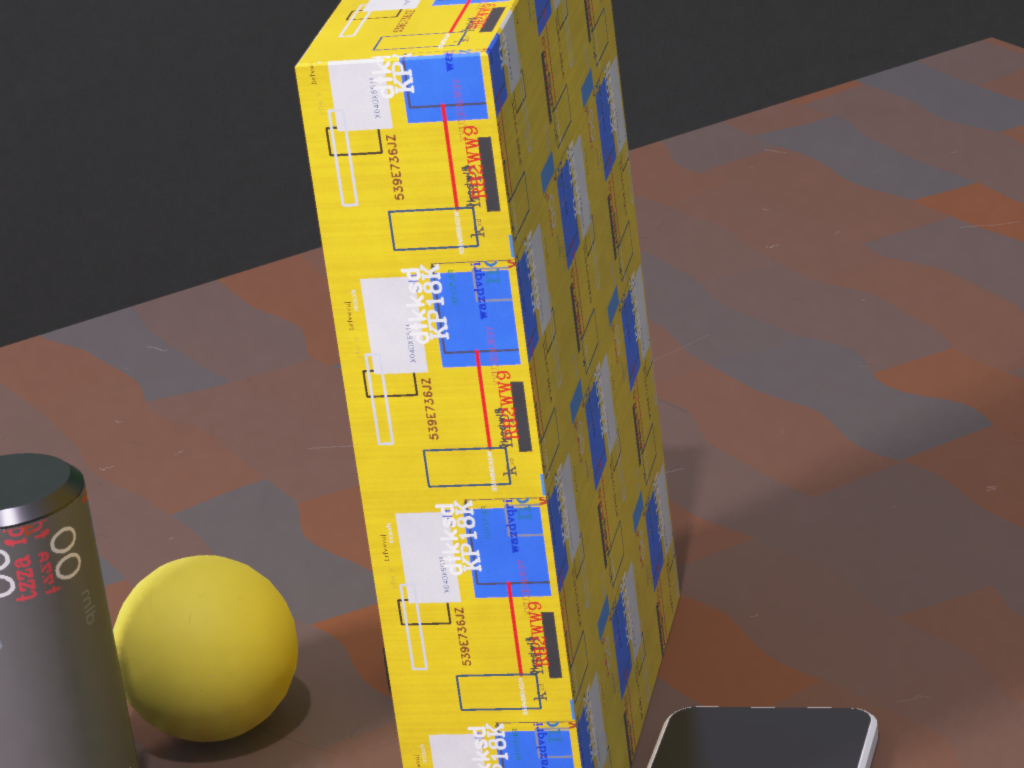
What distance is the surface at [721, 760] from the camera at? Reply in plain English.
The surface at [721, 760] is at a depth of 117.9 centimetres.
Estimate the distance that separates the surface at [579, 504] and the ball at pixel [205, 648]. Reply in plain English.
Taking depth into account, the surface at [579, 504] and the ball at pixel [205, 648] are 16.5 centimetres apart.
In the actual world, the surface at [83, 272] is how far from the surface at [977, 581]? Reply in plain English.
Measured in 3D, the distance from the surface at [83, 272] to the surface at [977, 581] is 275.1 centimetres.
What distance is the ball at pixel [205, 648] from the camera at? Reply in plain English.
The distance between the camera and the ball at pixel [205, 648] comes out to 121.4 centimetres.
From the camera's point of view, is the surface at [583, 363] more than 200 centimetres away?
No
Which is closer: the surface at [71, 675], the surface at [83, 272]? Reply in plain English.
Checking the surface at [71, 675] against the surface at [83, 272], the one with less depth is the surface at [71, 675].
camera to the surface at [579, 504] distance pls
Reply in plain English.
The distance from the camera to the surface at [579, 504] is 112.6 centimetres.
